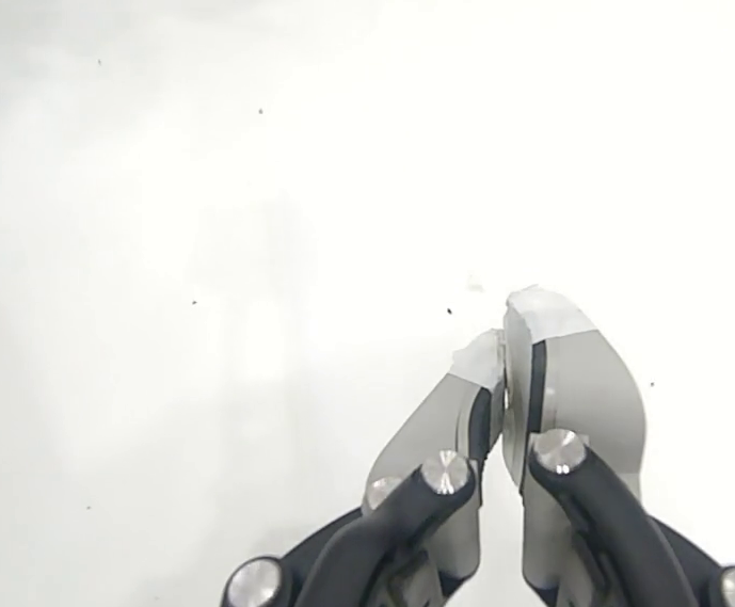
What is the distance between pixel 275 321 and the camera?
21.3cm

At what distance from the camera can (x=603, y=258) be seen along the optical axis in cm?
20.8

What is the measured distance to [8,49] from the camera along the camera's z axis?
292 millimetres

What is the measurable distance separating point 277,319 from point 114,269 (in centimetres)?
7.4

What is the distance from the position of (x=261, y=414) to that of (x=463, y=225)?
0.113m

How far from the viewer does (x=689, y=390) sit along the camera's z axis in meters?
0.180

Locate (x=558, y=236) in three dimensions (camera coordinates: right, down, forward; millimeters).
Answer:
(83, -30, 214)

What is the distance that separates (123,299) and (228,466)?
0.277 ft

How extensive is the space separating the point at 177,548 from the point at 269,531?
32 mm

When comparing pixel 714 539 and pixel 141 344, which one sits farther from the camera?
pixel 141 344

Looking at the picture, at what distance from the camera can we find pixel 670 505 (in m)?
0.164

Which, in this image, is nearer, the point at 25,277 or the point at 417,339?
the point at 417,339

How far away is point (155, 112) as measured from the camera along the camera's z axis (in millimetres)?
265

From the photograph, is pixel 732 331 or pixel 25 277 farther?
pixel 25 277

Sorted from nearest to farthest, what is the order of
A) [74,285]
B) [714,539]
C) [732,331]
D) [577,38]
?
1. [714,539]
2. [732,331]
3. [74,285]
4. [577,38]

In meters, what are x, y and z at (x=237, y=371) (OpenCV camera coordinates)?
(-0.049, 0.027, 0.206)

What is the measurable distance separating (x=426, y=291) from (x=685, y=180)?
0.452ft

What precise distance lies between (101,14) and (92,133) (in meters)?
0.082

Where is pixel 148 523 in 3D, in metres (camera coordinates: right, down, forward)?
(-0.076, 0.077, 0.188)

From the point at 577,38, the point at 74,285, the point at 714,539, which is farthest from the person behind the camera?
the point at 577,38

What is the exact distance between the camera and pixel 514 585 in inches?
6.31

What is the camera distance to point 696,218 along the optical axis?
8.34 inches

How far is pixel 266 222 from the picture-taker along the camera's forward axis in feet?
0.763
